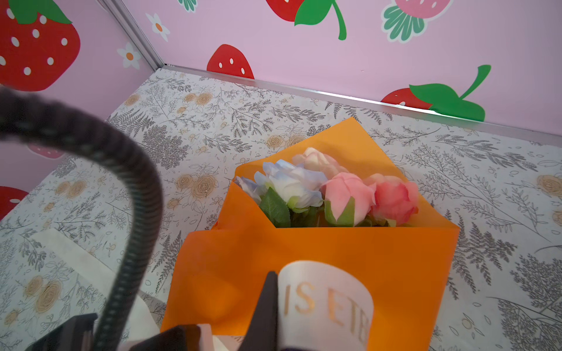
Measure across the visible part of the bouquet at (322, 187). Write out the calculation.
Physical size ≈ 20.1 cm
Endpoints: (241, 188), (417, 186)
Size in the image = √((417 - 241)² + (188 - 186)²) = 176 px
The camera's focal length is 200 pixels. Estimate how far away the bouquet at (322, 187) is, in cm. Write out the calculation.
Depth = focal length × physical size / size in the image = 200 × 20.1 / 176 = 22.8 cm
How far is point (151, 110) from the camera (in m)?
0.473
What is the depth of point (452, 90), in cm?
30.0
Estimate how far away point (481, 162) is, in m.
0.264
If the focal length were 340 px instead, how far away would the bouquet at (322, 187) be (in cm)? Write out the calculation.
Depth = focal length × physical size / size in the image = 340 × 20.1 / 176 = 38.8 cm
